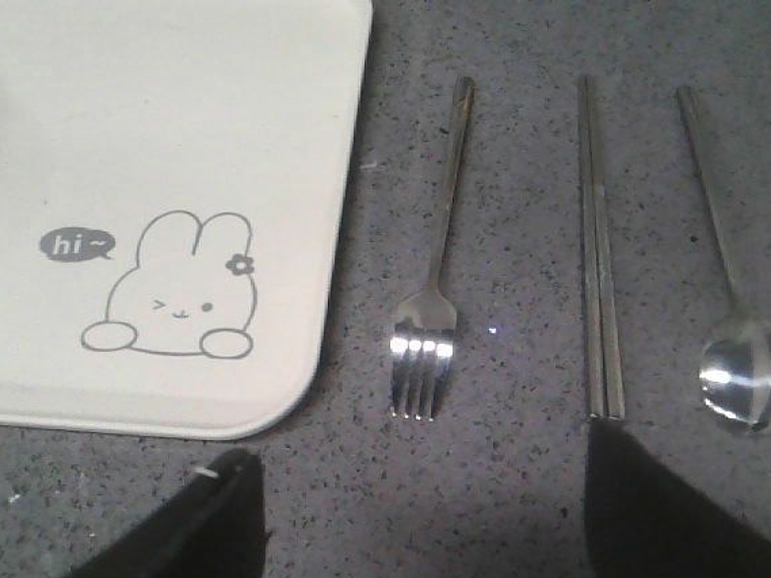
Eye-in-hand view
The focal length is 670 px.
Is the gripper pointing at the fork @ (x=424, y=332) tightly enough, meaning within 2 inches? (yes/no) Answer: yes
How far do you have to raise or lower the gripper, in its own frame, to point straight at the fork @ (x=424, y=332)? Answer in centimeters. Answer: 3.3 centimeters down
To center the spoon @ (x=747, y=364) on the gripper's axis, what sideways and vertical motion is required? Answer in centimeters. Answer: 12.6 centimeters to the right, then 4.2 centimeters down
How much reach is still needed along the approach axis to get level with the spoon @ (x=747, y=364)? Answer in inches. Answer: around 5.6 inches
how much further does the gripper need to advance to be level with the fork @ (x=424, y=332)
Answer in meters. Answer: around 0.152 meters
